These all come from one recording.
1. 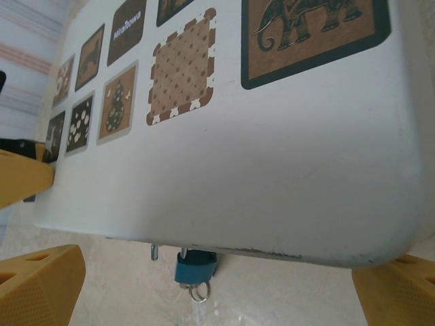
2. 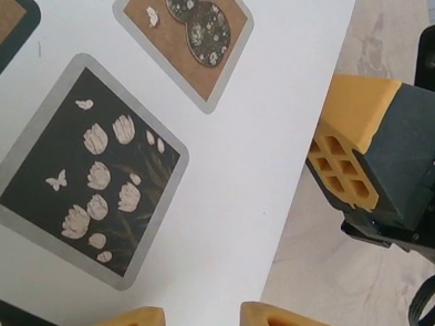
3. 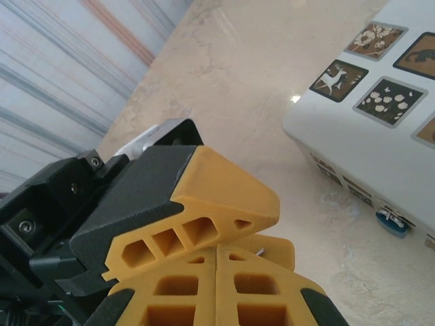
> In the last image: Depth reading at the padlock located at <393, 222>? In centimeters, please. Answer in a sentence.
Seen from the camera, the padlock located at <393, 222> lies at a depth of 22.2 cm.
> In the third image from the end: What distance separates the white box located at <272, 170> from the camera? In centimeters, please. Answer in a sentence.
Seen from the camera, the white box located at <272, 170> lies at a depth of 7.3 cm.
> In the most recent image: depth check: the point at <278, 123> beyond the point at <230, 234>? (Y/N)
Y
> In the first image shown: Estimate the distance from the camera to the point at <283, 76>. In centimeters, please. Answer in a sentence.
The camera sees the point at <283, 76> at a depth of 7.6 cm.
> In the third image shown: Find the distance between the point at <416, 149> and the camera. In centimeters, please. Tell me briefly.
The point at <416, 149> is at a depth of 19.1 cm.
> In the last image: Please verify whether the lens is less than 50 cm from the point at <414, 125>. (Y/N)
Y
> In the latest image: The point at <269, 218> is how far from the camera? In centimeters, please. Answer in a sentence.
The z-distance from the camera to the point at <269, 218> is 9.1 cm.
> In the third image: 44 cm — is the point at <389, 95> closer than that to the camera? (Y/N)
Y
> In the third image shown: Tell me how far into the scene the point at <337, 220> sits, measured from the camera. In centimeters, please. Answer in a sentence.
The point at <337, 220> has a depth from the camera of 27.8 cm.
